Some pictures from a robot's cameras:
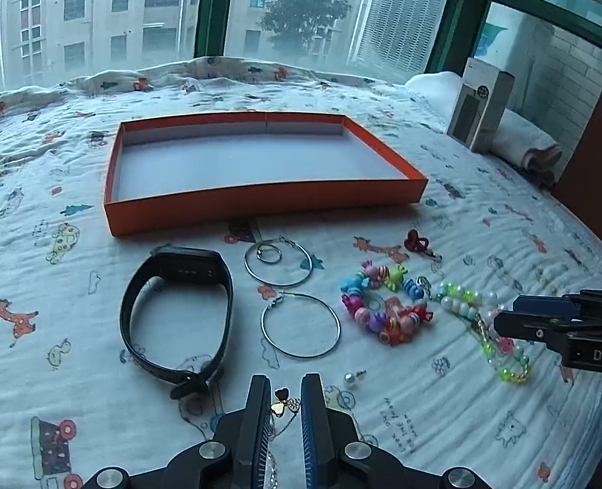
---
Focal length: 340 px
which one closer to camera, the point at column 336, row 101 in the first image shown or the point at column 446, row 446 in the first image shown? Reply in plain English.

Of the point at column 336, row 101 in the first image shown and the point at column 446, row 446 in the first image shown, the lower depth value goes to the point at column 446, row 446 in the first image shown.

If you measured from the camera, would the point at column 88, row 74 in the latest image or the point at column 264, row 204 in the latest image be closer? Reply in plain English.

Of the point at column 88, row 74 in the latest image and the point at column 264, row 204 in the latest image, the camera is closer to the point at column 264, row 204 in the latest image.

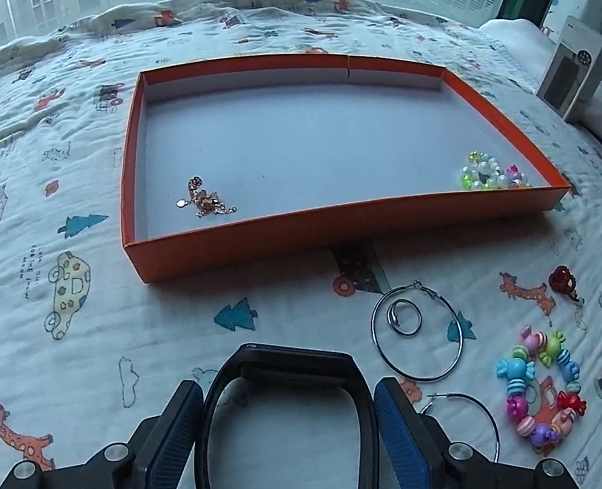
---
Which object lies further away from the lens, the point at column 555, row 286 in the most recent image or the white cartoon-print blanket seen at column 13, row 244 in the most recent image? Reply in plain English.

Comparing how far the point at column 555, row 286 in the most recent image and the white cartoon-print blanket seen at column 13, row 244 in the most recent image are from the camera, the farther is the point at column 555, row 286 in the most recent image.

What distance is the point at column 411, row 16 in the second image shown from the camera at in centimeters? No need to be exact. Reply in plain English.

The distance from the camera to the point at column 411, row 16 in the second image shown comes out to 51 cm.

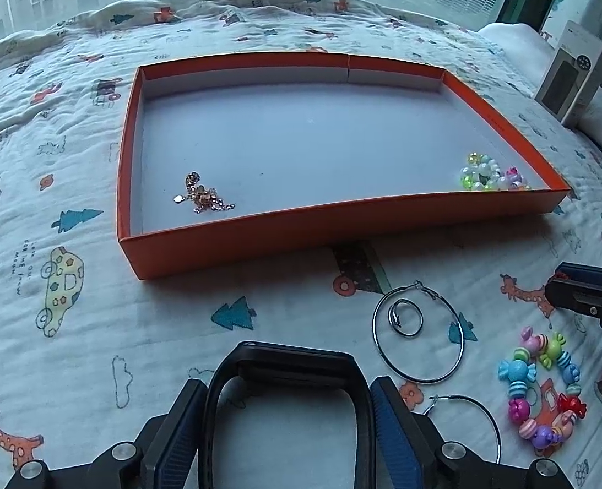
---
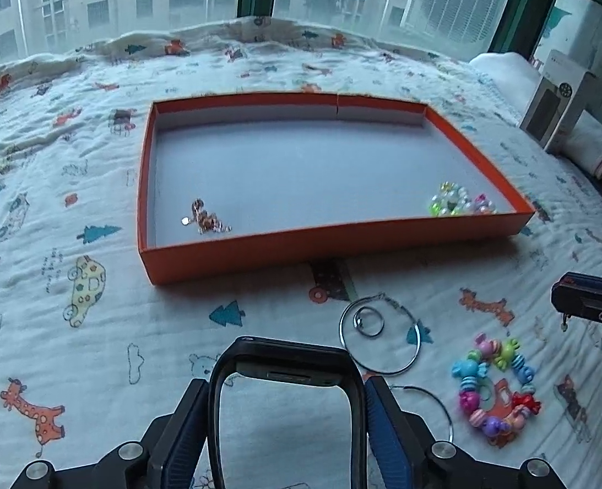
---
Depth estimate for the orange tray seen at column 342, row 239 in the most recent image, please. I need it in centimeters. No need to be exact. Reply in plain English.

The scene depth at the orange tray seen at column 342, row 239 in the most recent image is 20 cm.

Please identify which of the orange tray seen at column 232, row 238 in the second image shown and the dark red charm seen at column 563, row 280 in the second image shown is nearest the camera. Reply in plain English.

Looking at the orange tray seen at column 232, row 238 in the second image shown and the dark red charm seen at column 563, row 280 in the second image shown, what sits nearer the lens is the orange tray.

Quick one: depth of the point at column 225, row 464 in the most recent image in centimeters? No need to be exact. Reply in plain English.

Along the camera's viewing axis, the point at column 225, row 464 in the most recent image is 12 cm out.

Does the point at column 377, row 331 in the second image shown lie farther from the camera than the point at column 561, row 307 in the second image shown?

nope

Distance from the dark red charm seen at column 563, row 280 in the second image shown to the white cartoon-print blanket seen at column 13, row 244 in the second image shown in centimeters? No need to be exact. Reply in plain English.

The distance separating the white cartoon-print blanket seen at column 13, row 244 in the second image shown and the dark red charm seen at column 563, row 280 in the second image shown is roughly 35 cm.

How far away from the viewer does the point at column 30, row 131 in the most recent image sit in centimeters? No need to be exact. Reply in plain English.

The distance from the camera to the point at column 30, row 131 in the most recent image comes out to 27 cm.

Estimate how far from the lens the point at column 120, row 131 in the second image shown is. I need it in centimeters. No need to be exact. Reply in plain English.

Seen from the camera, the point at column 120, row 131 in the second image shown lies at a depth of 22 cm.

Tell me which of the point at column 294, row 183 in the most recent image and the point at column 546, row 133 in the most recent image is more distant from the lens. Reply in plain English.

Out of the point at column 294, row 183 in the most recent image and the point at column 546, row 133 in the most recent image, the one further from the camera is the point at column 546, row 133 in the most recent image.

